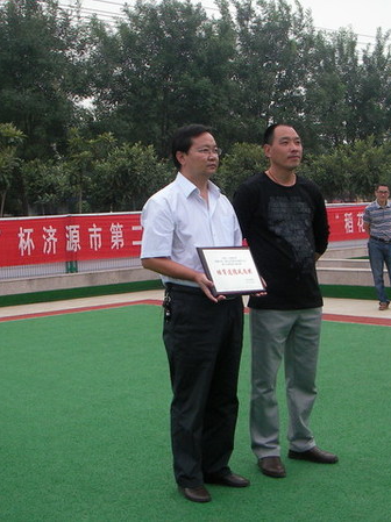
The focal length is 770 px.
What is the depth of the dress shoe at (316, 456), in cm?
407.5
